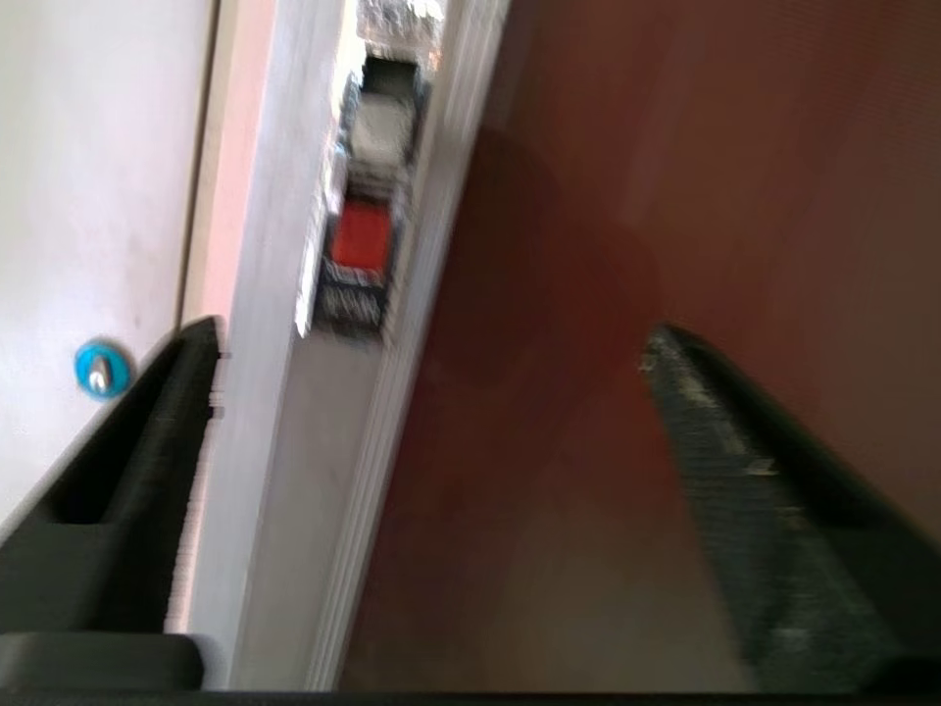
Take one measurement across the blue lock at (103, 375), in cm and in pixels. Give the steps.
True size ≈ 5.0 cm
Edges: (103, 340), (103, 399)
Size in the image = 399 − 340 = 59 px
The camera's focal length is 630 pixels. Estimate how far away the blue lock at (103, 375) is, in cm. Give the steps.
Distance from the camera = focal length × true size ÷ size in the image = 630 × 5.0 ÷ 59 = 53.4 cm
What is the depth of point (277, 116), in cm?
22.2
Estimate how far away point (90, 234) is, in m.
0.51
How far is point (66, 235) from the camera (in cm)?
51.3
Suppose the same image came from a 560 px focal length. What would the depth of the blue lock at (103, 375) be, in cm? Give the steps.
Distance from the camera = focal length × true size ÷ size in the image = 560 × 5.0 ÷ 59 = 47.5 cm
